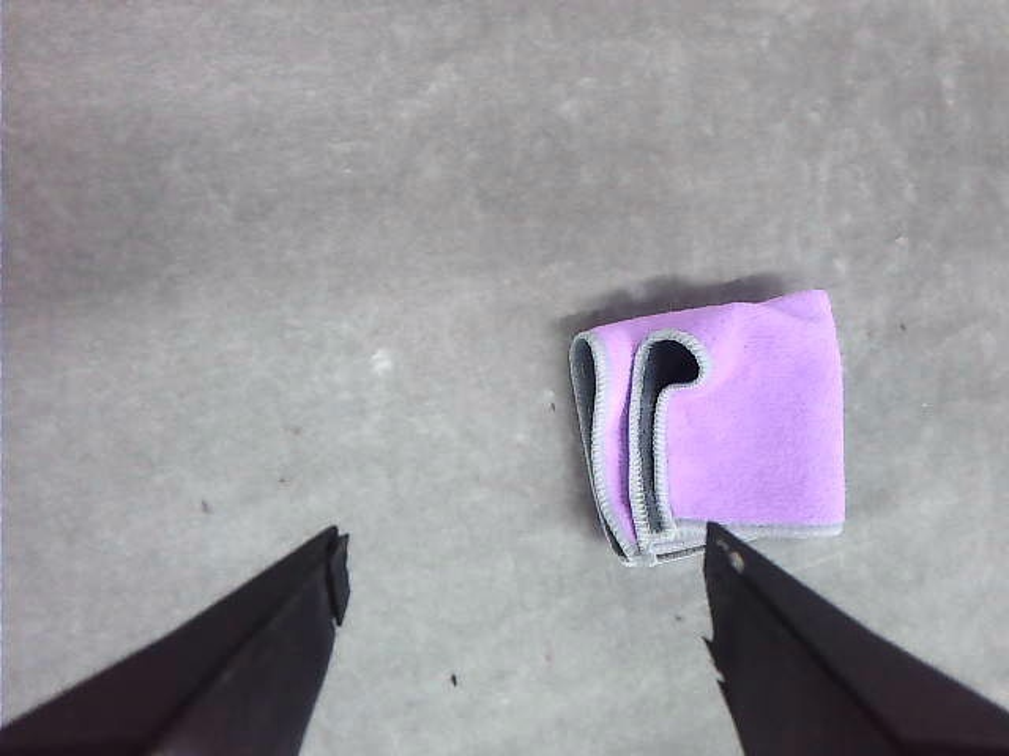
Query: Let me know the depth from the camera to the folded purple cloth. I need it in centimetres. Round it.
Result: 34 cm
